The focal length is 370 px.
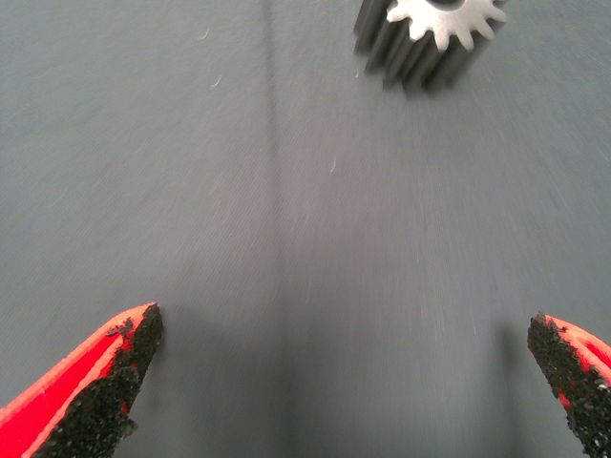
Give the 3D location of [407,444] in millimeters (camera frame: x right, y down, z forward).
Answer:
(29, 64, 113)

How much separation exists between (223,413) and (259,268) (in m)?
0.043

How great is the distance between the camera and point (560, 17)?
14.8 centimetres

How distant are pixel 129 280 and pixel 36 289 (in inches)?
1.00

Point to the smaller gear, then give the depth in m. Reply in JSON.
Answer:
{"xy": [429, 39], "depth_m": 0.111}

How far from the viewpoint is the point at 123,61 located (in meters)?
0.120

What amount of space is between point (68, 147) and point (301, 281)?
83 mm

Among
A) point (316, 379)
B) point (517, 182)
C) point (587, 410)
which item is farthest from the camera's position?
point (517, 182)

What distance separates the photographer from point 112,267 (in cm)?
10.9

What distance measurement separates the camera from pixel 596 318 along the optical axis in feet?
0.421

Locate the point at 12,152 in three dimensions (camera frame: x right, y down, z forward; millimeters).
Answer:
(-90, -25, 111)

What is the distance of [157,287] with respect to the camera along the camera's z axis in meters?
0.109

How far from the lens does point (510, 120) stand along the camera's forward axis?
13.6 centimetres

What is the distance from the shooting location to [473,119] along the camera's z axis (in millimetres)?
134

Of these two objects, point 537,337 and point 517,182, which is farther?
point 517,182

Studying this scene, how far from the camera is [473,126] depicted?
13.4 cm

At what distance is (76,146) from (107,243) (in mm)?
32

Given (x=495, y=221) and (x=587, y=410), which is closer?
(x=587, y=410)
